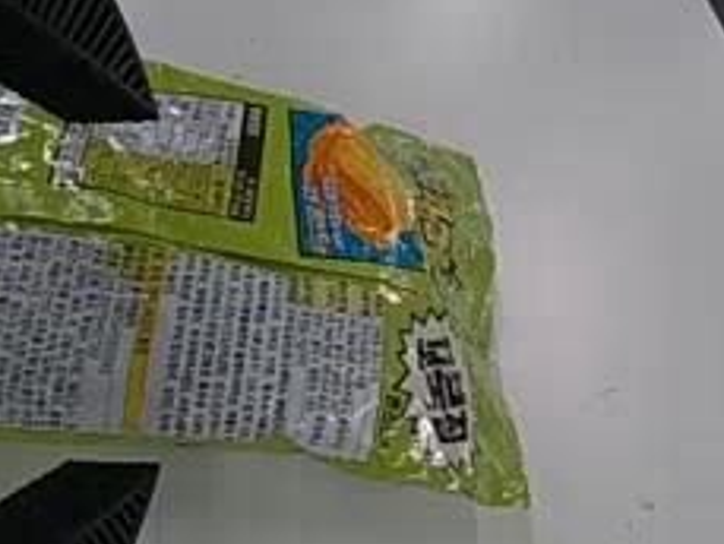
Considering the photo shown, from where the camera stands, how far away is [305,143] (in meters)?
0.266

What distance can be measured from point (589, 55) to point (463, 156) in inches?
7.52

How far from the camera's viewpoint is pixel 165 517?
0.729ft

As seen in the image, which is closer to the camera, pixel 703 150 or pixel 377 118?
pixel 377 118

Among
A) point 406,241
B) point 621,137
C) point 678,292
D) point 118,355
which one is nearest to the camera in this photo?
point 118,355

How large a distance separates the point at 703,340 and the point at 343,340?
21.1 centimetres

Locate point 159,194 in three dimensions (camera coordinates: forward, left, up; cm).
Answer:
(23.4, 6.7, 2.6)

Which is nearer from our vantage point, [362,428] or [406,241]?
[362,428]

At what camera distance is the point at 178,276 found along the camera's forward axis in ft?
0.722

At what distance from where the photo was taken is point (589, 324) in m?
0.323

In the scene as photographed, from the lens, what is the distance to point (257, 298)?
0.225 meters

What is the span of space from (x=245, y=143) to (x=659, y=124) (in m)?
0.300

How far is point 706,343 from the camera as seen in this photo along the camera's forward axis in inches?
13.36

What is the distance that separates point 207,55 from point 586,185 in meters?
0.214

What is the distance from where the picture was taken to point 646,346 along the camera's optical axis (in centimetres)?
32.6

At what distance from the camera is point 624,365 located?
1.034 ft

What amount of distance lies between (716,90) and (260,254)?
405 millimetres

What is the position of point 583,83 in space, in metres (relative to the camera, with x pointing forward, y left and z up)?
(0.436, -0.143, 0.121)

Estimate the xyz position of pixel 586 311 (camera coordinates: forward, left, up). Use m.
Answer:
(0.327, -0.109, -0.019)

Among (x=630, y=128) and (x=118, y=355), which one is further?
(x=630, y=128)

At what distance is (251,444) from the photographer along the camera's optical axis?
235 millimetres

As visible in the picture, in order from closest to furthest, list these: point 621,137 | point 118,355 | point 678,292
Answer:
point 118,355
point 678,292
point 621,137

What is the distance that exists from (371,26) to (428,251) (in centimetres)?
19.8
